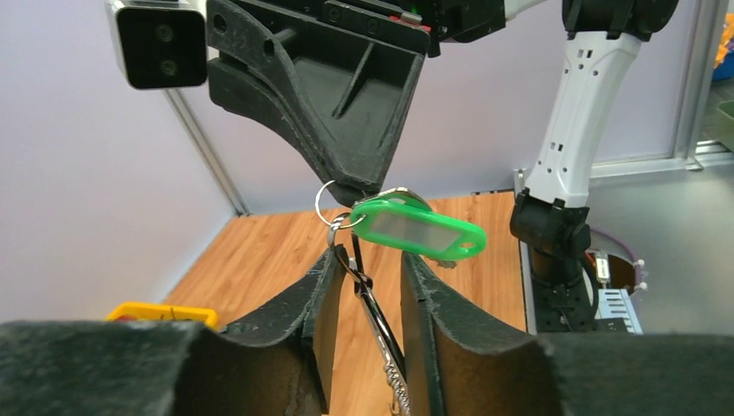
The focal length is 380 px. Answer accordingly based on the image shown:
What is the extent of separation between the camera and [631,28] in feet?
1.25

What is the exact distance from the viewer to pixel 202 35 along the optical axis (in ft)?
0.66

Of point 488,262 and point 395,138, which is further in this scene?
point 488,262

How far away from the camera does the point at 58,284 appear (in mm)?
626

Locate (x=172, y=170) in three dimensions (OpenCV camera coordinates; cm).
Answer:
(-46.4, -9.5, 85.9)

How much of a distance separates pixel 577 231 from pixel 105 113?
84.4cm

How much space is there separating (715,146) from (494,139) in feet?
1.28

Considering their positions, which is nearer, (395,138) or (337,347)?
(395,138)

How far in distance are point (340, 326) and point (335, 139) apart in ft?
1.66

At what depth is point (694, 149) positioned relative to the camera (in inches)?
26.50

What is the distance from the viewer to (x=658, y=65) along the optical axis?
24.52 inches

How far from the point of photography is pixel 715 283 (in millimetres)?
475

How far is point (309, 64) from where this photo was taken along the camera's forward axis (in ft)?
0.56

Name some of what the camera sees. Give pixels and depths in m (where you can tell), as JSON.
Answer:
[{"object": "green plastic key tag", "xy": [416, 230], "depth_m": 0.121}, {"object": "thin wire keyring", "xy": [327, 195]}, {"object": "dark metal clip", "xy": [375, 304]}]

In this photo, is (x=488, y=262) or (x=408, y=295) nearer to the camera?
(x=408, y=295)

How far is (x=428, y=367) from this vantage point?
3.12 inches

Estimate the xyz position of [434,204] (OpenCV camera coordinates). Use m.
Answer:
(0.128, -0.014, 0.788)

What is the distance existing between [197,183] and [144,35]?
2.651 feet
